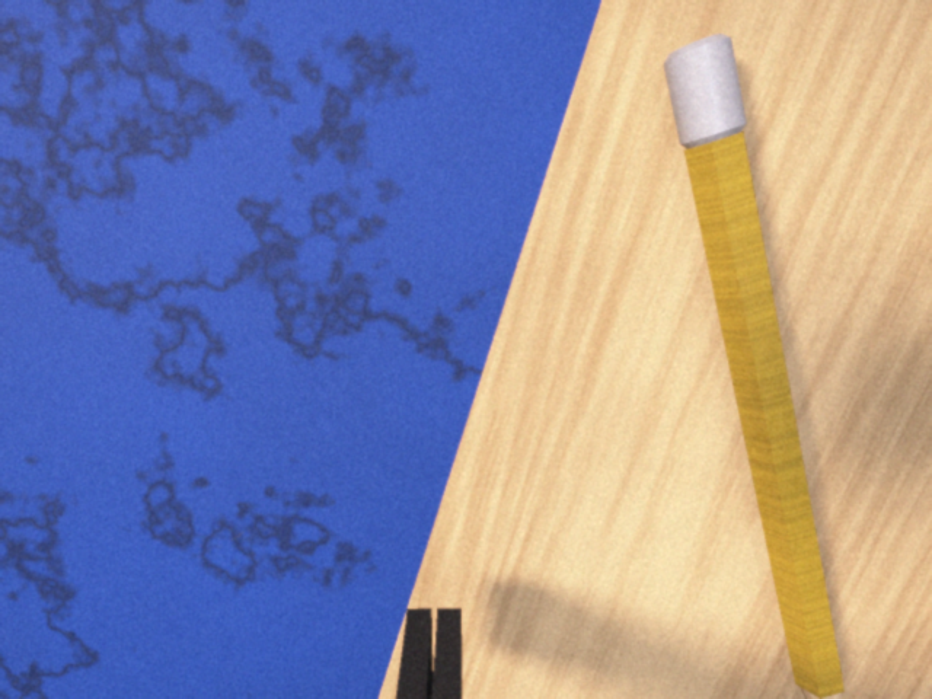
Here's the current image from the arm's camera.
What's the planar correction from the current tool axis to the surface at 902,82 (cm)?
7.9 centimetres to the right, 9.6 centimetres up

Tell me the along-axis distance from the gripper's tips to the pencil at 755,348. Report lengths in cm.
0.7 centimetres

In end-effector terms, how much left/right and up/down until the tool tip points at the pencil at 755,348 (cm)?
5.5 centimetres to the right, 5.3 centimetres up

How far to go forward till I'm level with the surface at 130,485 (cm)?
1.4 centimetres

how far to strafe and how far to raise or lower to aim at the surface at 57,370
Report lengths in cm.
6.8 centimetres to the left, 4.7 centimetres up

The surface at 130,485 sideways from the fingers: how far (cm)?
5.9 centimetres to the left

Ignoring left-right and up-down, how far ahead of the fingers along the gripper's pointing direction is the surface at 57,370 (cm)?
1.4 centimetres

